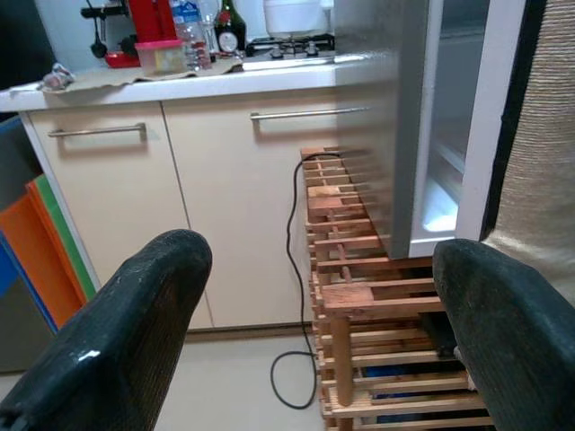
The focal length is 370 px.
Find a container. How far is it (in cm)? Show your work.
Position in the image: (163, 57)
Edges: (140, 60), (184, 55)
Apparent size = √((184 − 140)² + (60 − 55)²) = 44 px
Physical size ≈ 9.4 cm
Depth = focal length × physical size / apparent size = 370 × 9.4 / 44 = 79.0 cm
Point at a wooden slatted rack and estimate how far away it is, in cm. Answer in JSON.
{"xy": [370, 296], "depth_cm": 38.8}
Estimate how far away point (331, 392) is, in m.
0.51
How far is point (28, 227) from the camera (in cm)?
84.4
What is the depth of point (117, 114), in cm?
77.3
